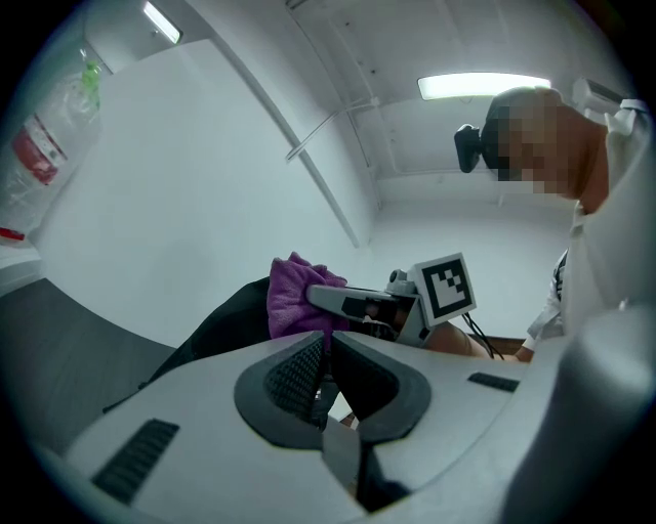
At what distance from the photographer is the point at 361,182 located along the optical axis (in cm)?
175.2

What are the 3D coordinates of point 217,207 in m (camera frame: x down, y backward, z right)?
(-0.232, -0.627, -0.520)

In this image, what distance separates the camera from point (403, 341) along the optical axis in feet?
0.42

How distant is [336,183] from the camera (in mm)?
1354

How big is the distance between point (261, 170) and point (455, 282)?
0.99 meters

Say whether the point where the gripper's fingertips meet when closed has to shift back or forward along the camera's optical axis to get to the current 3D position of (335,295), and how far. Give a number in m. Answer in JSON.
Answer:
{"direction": "forward", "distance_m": 0.056}

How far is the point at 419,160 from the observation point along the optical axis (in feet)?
5.45

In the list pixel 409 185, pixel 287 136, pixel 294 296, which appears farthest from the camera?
pixel 409 185

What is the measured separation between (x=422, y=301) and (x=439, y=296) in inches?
0.73

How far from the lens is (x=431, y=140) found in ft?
4.58

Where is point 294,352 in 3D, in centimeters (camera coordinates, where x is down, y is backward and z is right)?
(5.3, -7.6, -1.8)

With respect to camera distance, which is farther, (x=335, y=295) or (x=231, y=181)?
(x=231, y=181)

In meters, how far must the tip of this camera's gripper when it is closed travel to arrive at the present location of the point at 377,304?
0.06

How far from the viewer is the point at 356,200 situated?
1.68m

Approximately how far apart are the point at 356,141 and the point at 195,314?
84.99 inches

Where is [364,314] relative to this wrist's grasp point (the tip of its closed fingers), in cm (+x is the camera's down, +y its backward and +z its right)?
(0.8, -4.4, 3.1)

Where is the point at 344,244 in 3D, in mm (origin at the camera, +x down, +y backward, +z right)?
(-128, -1636, 185)

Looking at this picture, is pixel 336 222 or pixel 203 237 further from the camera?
pixel 336 222

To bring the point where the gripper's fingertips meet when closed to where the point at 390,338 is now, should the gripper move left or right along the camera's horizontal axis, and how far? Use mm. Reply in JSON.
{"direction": "right", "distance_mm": 62}

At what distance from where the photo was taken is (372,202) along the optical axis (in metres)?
2.07

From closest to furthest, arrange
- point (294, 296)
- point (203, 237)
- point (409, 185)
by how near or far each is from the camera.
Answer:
point (294, 296)
point (203, 237)
point (409, 185)

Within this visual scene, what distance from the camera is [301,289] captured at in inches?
7.45

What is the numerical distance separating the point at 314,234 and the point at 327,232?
0.18m

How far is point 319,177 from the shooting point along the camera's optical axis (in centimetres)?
118.3

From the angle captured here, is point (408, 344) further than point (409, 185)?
No

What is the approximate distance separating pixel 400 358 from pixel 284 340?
69mm

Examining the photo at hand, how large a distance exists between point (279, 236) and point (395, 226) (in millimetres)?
1634
